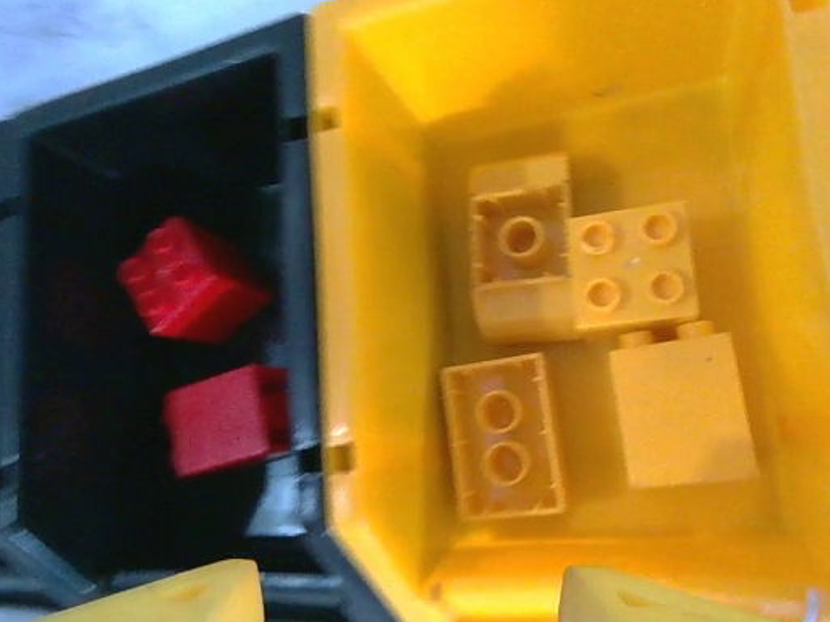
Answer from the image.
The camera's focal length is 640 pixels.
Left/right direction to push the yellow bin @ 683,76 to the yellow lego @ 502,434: left.
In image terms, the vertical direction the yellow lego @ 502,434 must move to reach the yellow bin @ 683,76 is up.
